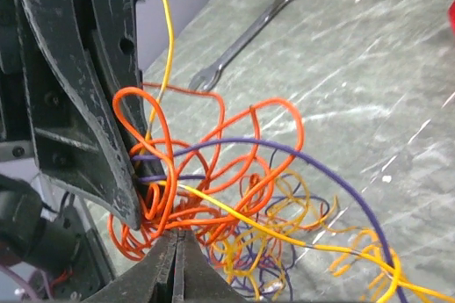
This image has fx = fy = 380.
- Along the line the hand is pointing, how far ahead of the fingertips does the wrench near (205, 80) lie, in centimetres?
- approx. 39.4 cm
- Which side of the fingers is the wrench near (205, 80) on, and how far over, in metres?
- 0.023 m right
